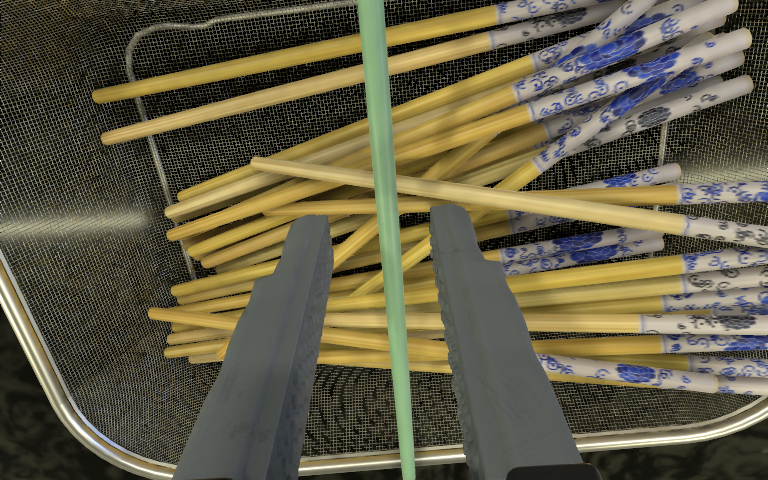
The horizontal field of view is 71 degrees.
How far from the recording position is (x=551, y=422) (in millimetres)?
82

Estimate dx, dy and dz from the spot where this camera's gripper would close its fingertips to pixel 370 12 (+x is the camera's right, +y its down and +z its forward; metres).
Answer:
(-0.003, -0.066, -0.007)

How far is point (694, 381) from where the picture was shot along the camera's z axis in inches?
9.01

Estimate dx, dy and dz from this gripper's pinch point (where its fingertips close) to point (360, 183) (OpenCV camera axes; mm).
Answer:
(-9, -22, 61)

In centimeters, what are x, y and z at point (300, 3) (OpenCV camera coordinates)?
(-3.7, -10.6, 24.3)

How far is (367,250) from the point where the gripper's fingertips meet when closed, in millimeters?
105

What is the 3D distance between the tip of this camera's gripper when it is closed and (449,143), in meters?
0.077

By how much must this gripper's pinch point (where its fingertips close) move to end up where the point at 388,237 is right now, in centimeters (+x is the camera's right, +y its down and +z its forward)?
(0.3, 0.1, 2.5)

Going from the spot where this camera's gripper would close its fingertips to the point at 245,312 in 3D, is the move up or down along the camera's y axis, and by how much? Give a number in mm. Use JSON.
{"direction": "down", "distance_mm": 17}

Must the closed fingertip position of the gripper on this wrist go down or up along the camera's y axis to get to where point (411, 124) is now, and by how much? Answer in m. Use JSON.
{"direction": "up", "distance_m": 0.049}

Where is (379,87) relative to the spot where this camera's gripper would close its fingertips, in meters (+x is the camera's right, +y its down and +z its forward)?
(0.000, -0.046, 0.002)

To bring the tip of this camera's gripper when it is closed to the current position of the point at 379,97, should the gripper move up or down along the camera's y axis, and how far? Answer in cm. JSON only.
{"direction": "up", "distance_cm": 4.3}

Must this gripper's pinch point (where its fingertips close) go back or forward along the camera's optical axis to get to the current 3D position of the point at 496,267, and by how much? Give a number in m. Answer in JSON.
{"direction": "back", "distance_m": 0.042}

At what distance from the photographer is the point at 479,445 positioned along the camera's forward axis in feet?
0.264

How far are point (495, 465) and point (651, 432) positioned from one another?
213mm

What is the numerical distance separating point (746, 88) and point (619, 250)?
0.298 ft

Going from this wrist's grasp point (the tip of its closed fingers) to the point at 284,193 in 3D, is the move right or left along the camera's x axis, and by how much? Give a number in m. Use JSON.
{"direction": "left", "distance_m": 0.044}

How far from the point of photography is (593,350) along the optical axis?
0.238 meters

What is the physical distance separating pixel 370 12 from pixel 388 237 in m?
0.074

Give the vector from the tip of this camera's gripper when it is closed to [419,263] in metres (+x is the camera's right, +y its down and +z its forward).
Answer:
(0.019, 0.014, 0.112)
